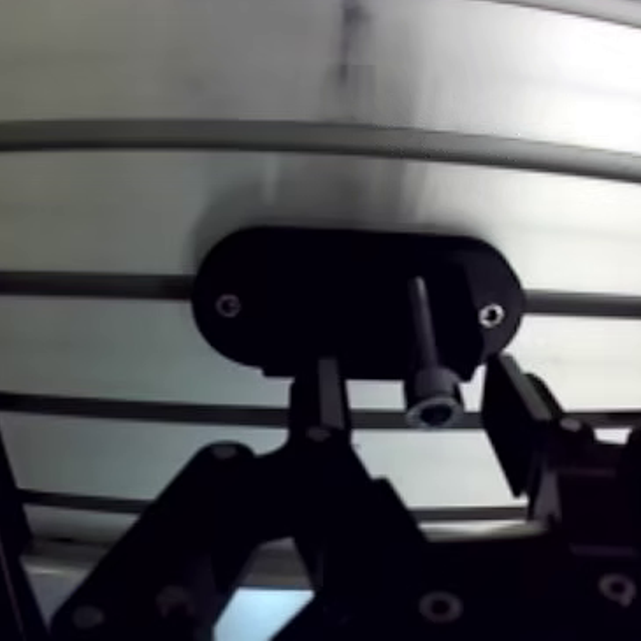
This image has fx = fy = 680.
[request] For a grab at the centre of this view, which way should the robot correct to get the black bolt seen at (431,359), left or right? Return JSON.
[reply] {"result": "right"}
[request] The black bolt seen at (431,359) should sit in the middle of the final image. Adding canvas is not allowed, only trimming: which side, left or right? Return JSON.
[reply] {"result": "left"}
